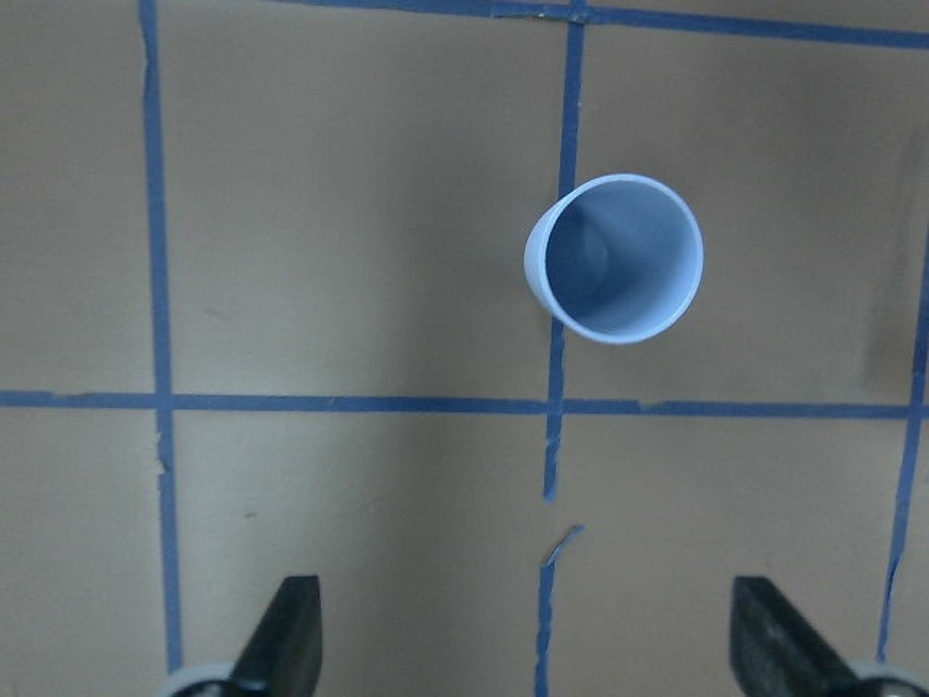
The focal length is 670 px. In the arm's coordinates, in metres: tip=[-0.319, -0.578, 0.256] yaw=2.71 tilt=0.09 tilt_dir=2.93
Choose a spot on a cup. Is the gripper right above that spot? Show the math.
Cup: pixel (614, 253)
Where the gripper would land: (453, 404)
Gap right in the picture ≈ 0.099 m
Gap up in the picture ≈ 0.092 m
Picture right, in the arm's axes = (cos(yaw), sin(yaw)) = (cos(2.71), sin(2.71)) = (-0.908, 0.418)
Picture up, in the arm's axes = (-sin(yaw), cos(yaw)) = (-0.418, -0.908)
Move = gap right × picture right + gap up × picture up = 0.099 × (-0.908, 0.418) + 0.092 × (-0.418, -0.908) = (-0.128, -0.042) m
Goal = tip + move = (-0.319, -0.578) + (-0.128, -0.042) = (-0.447, -0.620) m
Distance to move = √((-0.128)² + (-0.042)²) = 0.135 m
Lined up (within 0.02 m)? 0.135 ≥ 0.02, so no
